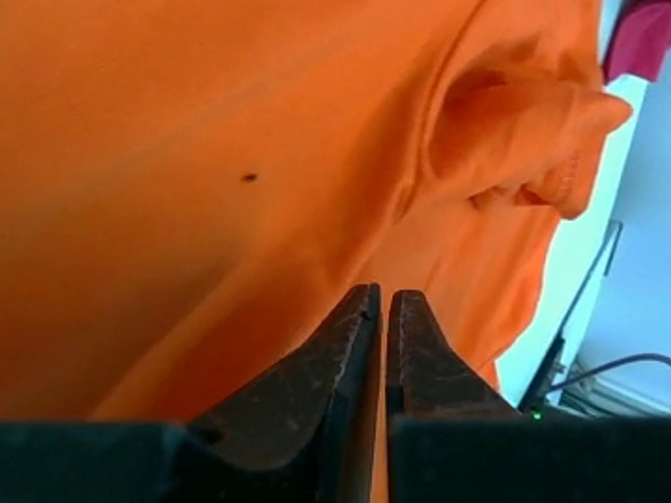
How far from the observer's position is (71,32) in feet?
0.325

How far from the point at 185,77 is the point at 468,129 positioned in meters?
0.100

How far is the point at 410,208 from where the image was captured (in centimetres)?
19.1

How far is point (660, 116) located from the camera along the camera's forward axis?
0.724 m

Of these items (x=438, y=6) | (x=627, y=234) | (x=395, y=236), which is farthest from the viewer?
(x=627, y=234)

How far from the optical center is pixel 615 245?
86.3 cm

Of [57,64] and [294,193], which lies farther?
[294,193]

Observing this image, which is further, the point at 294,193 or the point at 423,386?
the point at 294,193

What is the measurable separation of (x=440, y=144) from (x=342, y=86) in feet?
0.146

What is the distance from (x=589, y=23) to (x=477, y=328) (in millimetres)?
146

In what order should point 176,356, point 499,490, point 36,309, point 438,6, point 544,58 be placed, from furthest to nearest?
point 544,58 → point 438,6 → point 176,356 → point 36,309 → point 499,490

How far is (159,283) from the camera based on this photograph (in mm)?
134

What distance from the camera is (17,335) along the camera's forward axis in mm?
112

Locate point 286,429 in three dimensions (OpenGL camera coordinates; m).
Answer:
(-0.005, -0.019, -0.079)

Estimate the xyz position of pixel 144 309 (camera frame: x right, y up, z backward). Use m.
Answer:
(-0.033, -0.010, -0.133)

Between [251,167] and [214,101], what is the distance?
21mm

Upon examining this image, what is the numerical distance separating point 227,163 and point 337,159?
0.038m

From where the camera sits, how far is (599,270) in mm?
820

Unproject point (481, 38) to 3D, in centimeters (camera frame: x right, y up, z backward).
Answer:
(4.1, 5.9, -19.9)

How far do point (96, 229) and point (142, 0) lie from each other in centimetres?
3.5

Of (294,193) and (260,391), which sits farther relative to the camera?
(294,193)

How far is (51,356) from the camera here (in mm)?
119

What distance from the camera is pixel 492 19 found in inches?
7.85
